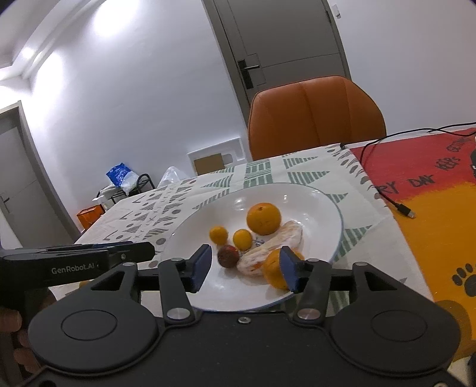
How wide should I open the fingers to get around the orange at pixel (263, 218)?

1.6 inches.

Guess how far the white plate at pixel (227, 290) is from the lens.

8.3 inches.

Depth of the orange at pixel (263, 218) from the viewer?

10.2 inches.

